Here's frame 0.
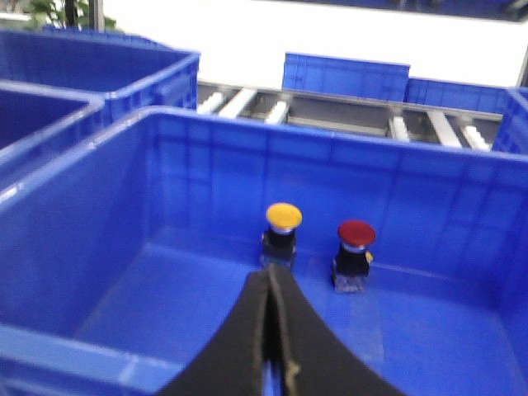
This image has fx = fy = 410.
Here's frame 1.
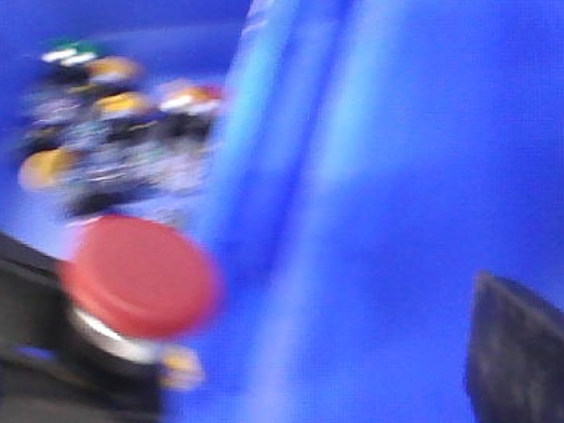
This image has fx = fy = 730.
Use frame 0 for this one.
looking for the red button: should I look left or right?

right

